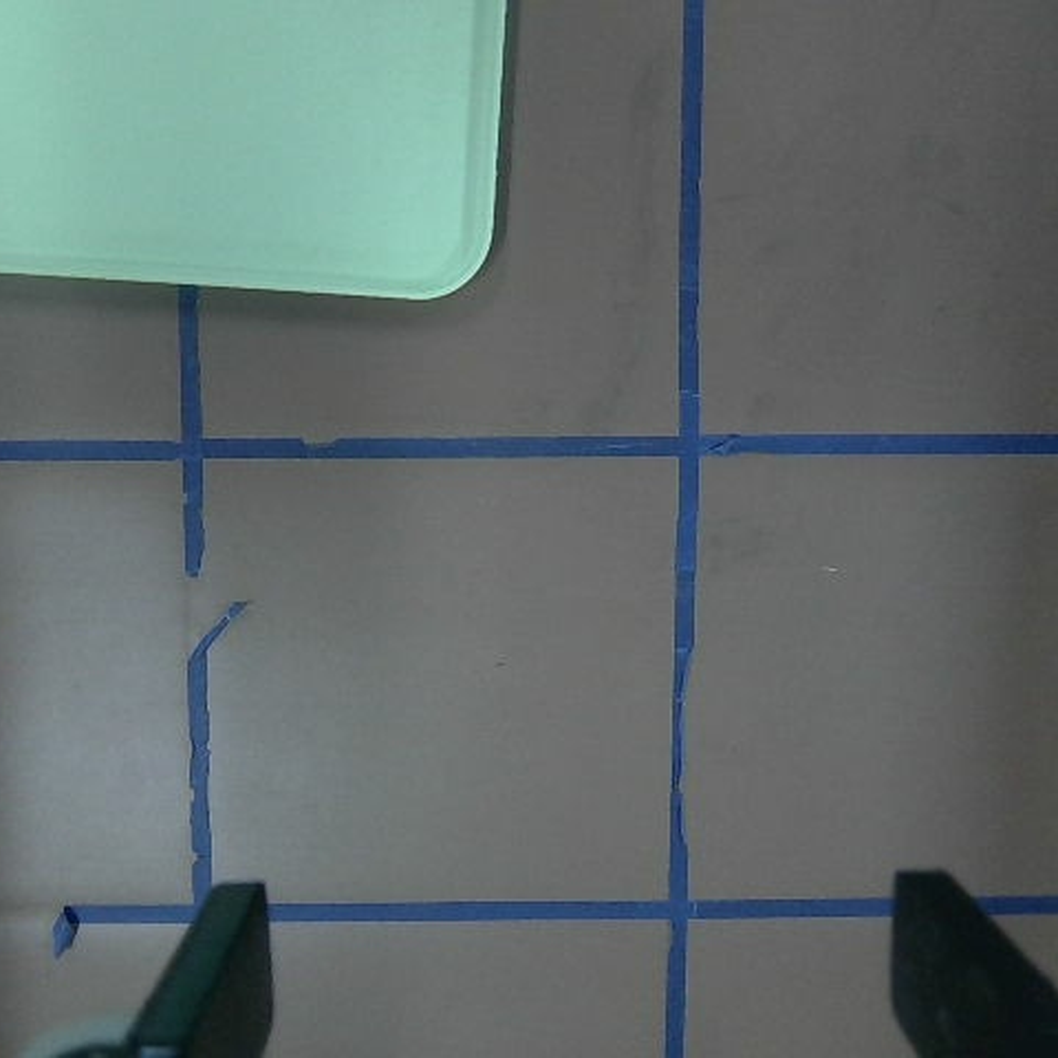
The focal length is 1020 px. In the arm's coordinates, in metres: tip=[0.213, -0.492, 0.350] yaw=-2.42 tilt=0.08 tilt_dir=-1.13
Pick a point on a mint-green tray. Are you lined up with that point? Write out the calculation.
Mint-green tray: pixel (281, 144)
Going straight down, the gripper lands at: (515, 630)
Error right in the image ≈ -0.103 m
Error up in the image ≈ 0.231 m
Image right, in the arm's axes = (cos(yaw), sin(yaw)) = (cos(-2.42), sin(-2.42)) = (-0.751, -0.661)
Image up, in the arm's axes = (-sin(yaw), cos(yaw)) = (0.661, -0.751)
Move = error right * image right + error up * image up = -0.103 * (-0.751, -0.661) + 0.231 * (0.661, -0.751) = (0.230, -0.105) m
New position = tip + move = (0.213, -0.492) + (0.230, -0.105) = (0.443, -0.597) m
Distance to move = sqrt(0.230^2 + (-0.105)^2) = 0.253 m
Lined up (within 0.02 m)? 0.253 >= 0.02, so no
